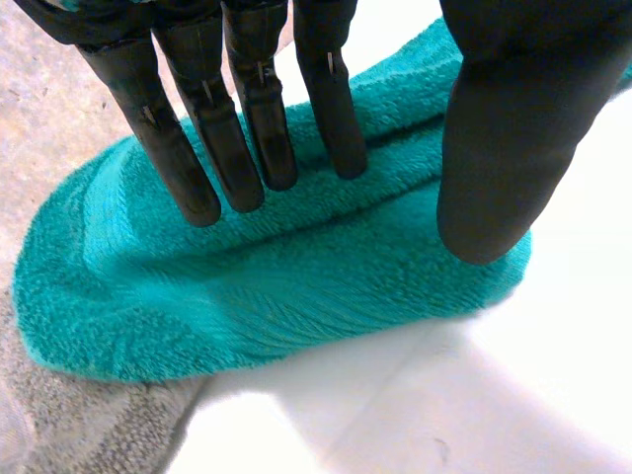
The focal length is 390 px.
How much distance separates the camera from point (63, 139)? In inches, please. 20.1 in.
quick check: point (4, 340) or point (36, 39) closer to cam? Point (4, 340).
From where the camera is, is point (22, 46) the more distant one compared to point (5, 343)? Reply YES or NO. YES.
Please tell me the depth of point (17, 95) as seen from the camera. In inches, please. 18.7 in.
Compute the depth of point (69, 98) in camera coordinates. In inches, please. 19.8 in.
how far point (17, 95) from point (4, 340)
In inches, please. 16.0 in.
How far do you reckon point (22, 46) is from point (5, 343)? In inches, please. 16.9 in.
